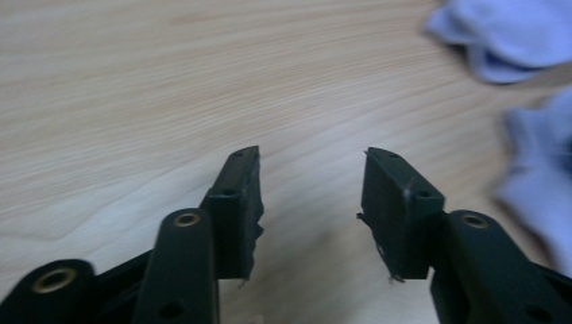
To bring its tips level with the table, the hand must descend 1.6 cm.
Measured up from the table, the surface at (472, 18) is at 2.0 cm.
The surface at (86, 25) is 0.0 cm above the table.
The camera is 11.7 cm above the table.
